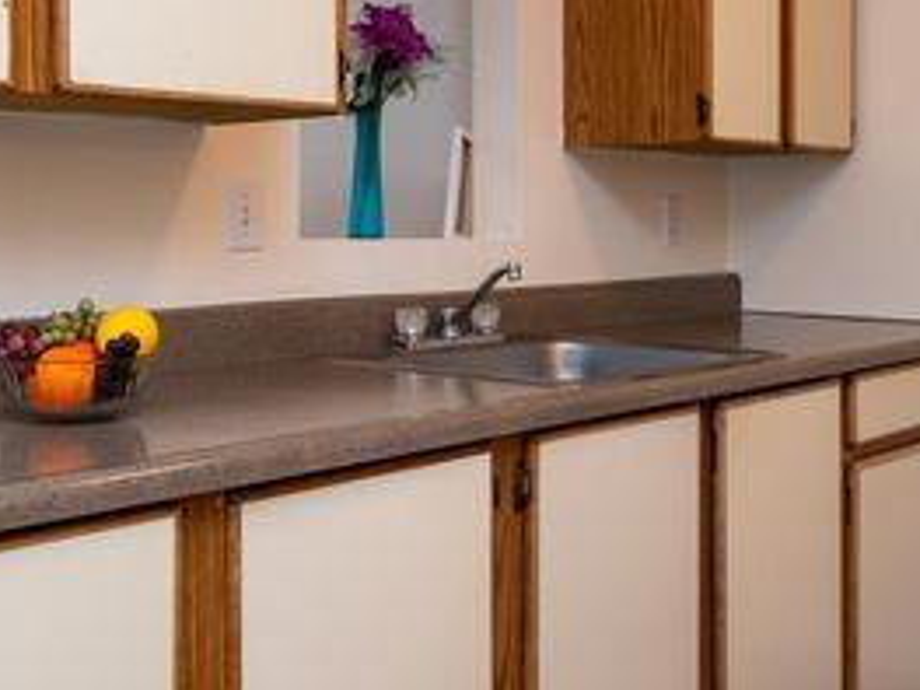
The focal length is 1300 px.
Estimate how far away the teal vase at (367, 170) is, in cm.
242.2
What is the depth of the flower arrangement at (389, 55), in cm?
245.9
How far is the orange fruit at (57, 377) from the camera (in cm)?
142.6
